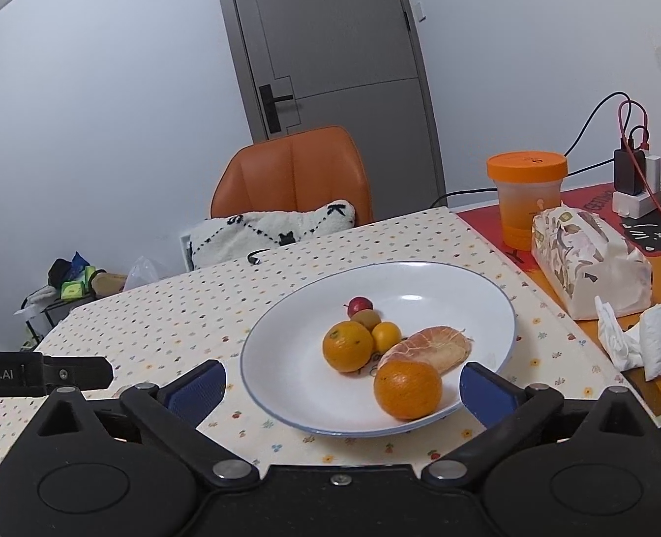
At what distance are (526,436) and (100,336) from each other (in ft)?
1.772

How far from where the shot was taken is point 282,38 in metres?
1.462

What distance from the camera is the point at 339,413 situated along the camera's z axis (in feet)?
0.781

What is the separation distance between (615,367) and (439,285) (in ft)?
0.556

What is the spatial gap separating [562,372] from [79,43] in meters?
2.219

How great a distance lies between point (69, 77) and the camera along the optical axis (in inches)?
53.80

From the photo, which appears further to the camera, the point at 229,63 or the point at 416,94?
the point at 416,94

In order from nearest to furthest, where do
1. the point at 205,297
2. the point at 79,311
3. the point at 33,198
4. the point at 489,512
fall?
1. the point at 489,512
2. the point at 205,297
3. the point at 79,311
4. the point at 33,198

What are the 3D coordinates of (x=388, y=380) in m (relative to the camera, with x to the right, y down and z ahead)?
(0.034, 0.066, 0.209)

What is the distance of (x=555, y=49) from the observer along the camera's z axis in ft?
2.276

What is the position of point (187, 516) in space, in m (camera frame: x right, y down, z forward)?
(-0.022, 0.037, 0.043)

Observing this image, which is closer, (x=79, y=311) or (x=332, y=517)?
(x=332, y=517)

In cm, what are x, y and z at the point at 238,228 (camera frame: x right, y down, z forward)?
(-23.6, -10.4, 92.6)

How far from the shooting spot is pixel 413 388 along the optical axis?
0.200 m

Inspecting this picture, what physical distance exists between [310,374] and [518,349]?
164 millimetres

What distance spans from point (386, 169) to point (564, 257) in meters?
1.565

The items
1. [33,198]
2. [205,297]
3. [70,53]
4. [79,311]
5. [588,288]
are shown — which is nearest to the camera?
[588,288]

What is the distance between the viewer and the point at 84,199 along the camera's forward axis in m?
1.625

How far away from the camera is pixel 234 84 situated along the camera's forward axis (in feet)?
5.032

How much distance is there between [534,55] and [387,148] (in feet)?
3.194

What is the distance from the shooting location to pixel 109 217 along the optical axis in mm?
1682

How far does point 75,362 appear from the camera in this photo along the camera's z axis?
158 mm

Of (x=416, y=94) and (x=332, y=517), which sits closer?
(x=332, y=517)
